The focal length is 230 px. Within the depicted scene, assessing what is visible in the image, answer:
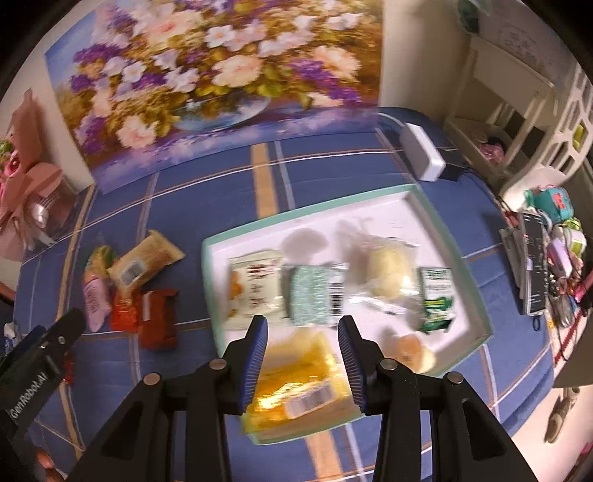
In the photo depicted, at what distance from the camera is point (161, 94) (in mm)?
244

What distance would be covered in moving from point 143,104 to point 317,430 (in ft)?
1.67

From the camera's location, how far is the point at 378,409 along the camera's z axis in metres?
0.06

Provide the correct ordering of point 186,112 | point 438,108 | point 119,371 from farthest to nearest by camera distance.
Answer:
1. point 438,108
2. point 186,112
3. point 119,371

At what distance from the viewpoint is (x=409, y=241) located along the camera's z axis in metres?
0.28

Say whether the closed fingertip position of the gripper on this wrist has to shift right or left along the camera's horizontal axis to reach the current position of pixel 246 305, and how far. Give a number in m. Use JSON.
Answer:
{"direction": "left", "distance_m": 0.057}

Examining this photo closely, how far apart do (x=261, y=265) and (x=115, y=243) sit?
0.28m

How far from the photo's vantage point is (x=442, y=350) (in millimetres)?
217

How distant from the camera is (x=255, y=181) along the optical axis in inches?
12.98

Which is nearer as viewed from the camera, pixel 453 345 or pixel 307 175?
pixel 453 345

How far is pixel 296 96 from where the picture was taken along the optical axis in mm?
308

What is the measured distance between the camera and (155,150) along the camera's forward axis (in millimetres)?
323

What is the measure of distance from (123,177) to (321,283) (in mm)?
444

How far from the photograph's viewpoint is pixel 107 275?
233 millimetres

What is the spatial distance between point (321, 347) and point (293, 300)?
5.4cm

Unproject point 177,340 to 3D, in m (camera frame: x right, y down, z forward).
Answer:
(-0.146, 0.095, 0.232)

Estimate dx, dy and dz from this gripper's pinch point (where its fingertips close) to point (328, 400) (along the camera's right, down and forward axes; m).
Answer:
(0.025, 0.088, 0.046)

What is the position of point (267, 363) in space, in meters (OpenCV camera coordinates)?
(-0.034, 0.108, 0.221)

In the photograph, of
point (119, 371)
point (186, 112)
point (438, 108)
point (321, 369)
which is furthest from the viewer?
point (438, 108)

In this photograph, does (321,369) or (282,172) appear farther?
(282,172)

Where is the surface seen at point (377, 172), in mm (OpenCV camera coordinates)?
(124, -141, 333)

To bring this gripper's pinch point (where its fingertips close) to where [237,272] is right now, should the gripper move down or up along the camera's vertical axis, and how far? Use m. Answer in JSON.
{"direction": "up", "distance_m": 0.023}

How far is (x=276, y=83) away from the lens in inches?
11.13

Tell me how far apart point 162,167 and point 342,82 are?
1.194 ft

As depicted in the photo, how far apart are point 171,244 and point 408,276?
0.959 ft

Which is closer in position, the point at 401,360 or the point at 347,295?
the point at 401,360

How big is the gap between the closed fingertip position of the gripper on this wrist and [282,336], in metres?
0.12
